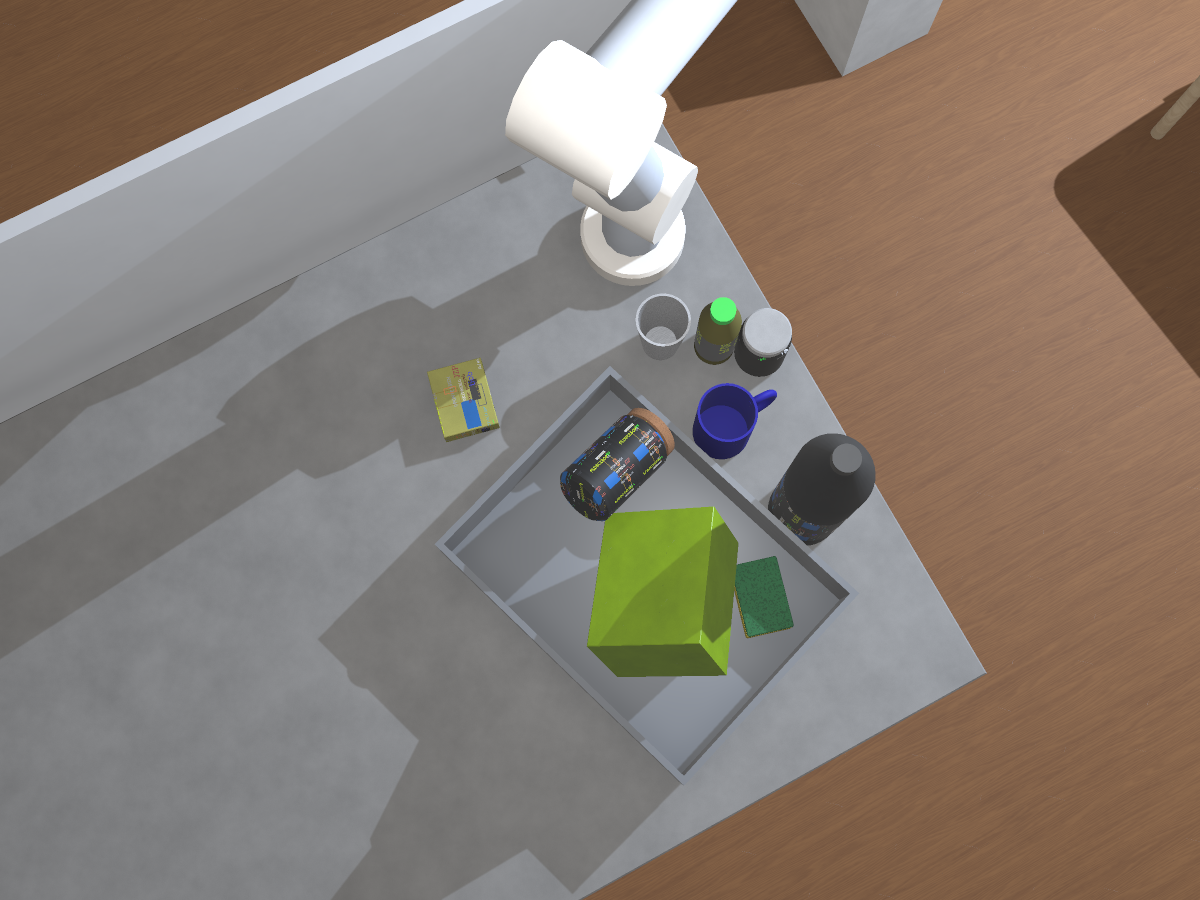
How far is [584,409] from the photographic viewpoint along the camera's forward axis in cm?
164.4

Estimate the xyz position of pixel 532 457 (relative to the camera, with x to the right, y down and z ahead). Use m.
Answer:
(-0.081, 0.009, 1.607)

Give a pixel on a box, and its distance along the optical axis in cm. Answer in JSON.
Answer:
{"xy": [664, 593], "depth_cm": 147.8}

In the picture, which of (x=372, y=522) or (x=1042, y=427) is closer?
(x=372, y=522)

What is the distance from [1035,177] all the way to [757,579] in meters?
1.532

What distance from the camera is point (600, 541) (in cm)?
164.0

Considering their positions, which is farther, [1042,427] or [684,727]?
[1042,427]

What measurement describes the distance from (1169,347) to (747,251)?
2.839 ft

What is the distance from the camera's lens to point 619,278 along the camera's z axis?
168.9 centimetres

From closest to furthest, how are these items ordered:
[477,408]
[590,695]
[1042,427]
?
[590,695]
[477,408]
[1042,427]

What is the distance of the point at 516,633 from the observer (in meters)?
1.619

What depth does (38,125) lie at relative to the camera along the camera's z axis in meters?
2.793

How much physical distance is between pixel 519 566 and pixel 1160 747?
4.930ft

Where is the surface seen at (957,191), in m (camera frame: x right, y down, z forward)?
(0.737, -0.533, 2.747)

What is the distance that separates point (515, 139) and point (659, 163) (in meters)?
0.296

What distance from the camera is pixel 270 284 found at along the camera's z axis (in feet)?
5.857

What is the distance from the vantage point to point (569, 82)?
46.25 inches

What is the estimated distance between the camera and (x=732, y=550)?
61.46 inches
